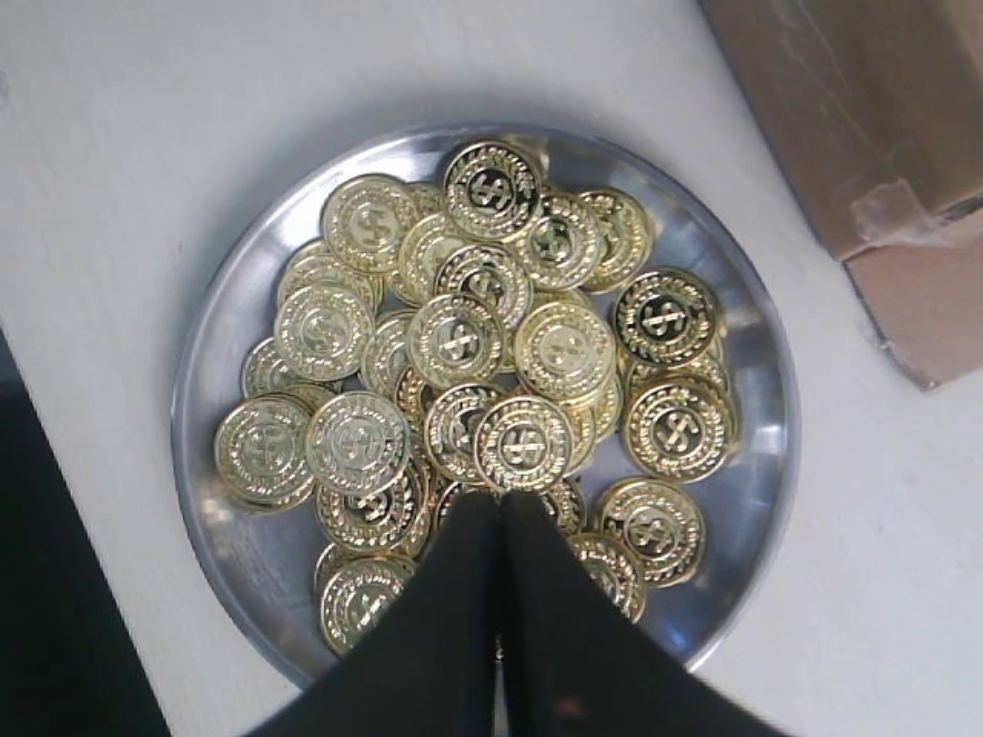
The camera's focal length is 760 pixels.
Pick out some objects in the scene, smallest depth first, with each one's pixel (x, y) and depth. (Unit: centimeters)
brown cardboard box: [871, 111]; 19.6 cm
gold coin: [355, 599]; 24.5 cm
gold coin: [521, 442]; 24.8 cm
gold coin: [661, 524]; 24.8 cm
gold coin: [358, 442]; 24.9 cm
round silver metal tray: [260, 567]; 25.0 cm
gold coin: [258, 453]; 25.0 cm
gold coin: [679, 429]; 25.0 cm
gold coin: [450, 421]; 25.0 cm
gold coin: [564, 352]; 25.4 cm
gold coin: [452, 340]; 25.4 cm
gold coin: [667, 317]; 25.4 cm
gold coin: [384, 358]; 25.6 cm
gold coin: [489, 272]; 25.7 cm
gold coin: [492, 189]; 25.7 cm
gold coin: [562, 247]; 25.8 cm
gold coin: [323, 330]; 25.8 cm
gold coin: [627, 237]; 25.8 cm
gold coin: [366, 220]; 26.0 cm

